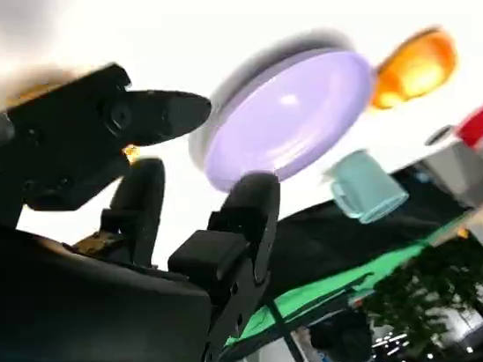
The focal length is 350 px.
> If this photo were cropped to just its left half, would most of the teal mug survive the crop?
no
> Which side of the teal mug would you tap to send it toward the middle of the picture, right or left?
right
